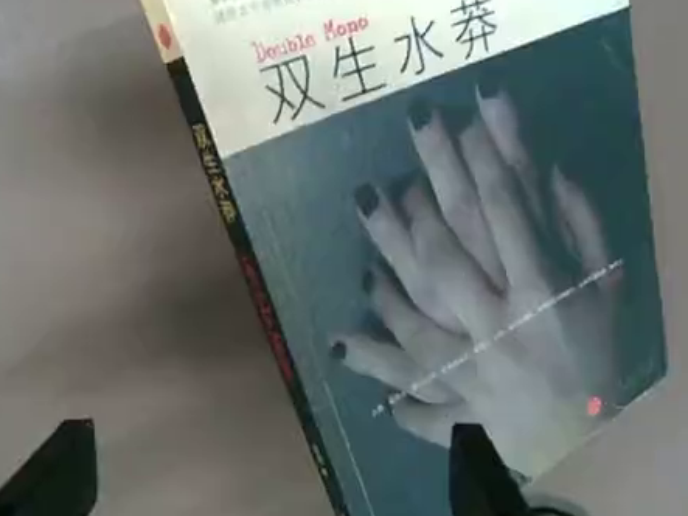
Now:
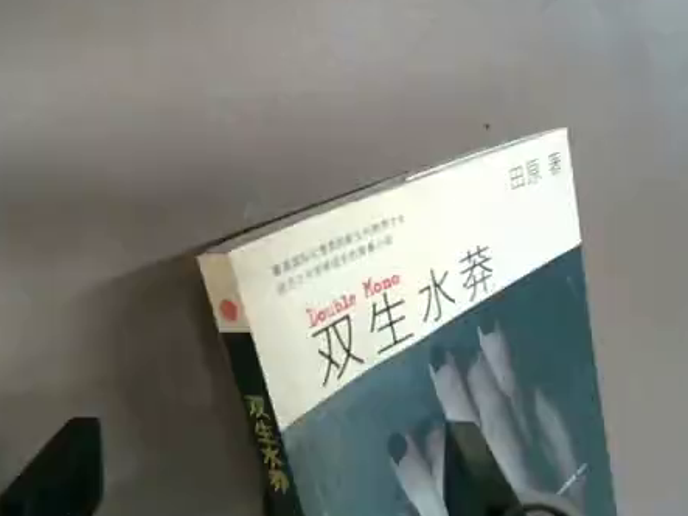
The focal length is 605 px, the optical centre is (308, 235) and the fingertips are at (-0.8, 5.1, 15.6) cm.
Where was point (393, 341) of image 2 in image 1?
[362, 89]
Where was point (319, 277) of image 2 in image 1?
[267, 11]
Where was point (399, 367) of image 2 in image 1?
[369, 118]
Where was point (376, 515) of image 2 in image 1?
[340, 260]
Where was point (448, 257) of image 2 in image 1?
[434, 5]
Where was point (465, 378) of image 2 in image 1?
[456, 140]
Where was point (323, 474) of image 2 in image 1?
[274, 209]
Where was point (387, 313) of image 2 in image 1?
[353, 58]
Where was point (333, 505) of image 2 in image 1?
[285, 239]
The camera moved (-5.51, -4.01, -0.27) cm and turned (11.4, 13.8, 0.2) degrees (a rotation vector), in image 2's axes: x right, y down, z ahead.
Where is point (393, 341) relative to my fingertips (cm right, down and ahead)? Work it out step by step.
Match in image 1: (362, 89)
Lens distortion: small
With the camera's turn undone = (362, 89) rotated by (-11.4, -13.8, -0.2) degrees = (215, 212)
Parallax in x = 215 - 393 = -178 px
Pixels from centre = 215 - 308 = -93 px
Depth = (focal length · move right - pixels from centre · move ahead) / parallax = (605 · (-5.51) - (-93) · (-0.27)) / (-178) = (-3333.55 - 25.11) / (-178) = -3358.66 / (-178) = 18.9 cm
Right of the camera = (x - centre x) · depth / focal length = (393 - 308) · 18.9 / 605 = 2.7 cm
Down from the camera = (y - centre y) · depth / focal length = (341 - 235) · 18.9 / 605 = 3.3 cm
Offset = (right, down, depth) - fingertips = (2.7, 3.3, 18.9) - (-0.8, 5.1, 15.6) = (3.5, -1.8, 3.3) cm
Between the fingers? no
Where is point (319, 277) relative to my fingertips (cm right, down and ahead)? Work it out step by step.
Match in image 1: (267, 11)
Lens distortion: small
With the camera's turn undone = (267, 11) rotated by (-11.4, -13.8, -0.2) degrees = (120, 134)
Parallax in x = 120 - 319 = -199 px
Pixels from centre = 120 - 308 = -188 px
Depth = (focal length · move right - pixels from centre · move ahead) / parallax = (605 · (-5.51) - (-188) · (-0.27)) / (-199) = (-3333.55 - 50.76) / (-199) = -3384.31 / (-199) = 17.0 cm
Right of the camera = (x - centre x) · depth / focal length = (319 - 308) · 17.0 / 605 = 0.3 cm
Down from the camera = (y - centre y) · depth / focal length = (277 - 235) · 17.0 / 605 = 1.2 cm
Offset = (right, down, depth) - fingertips = (0.3, 1.2, 17.0) - (-0.8, 5.1, 15.6) = (1.1, -3.9, 1.4) cm
Between the fingers? no
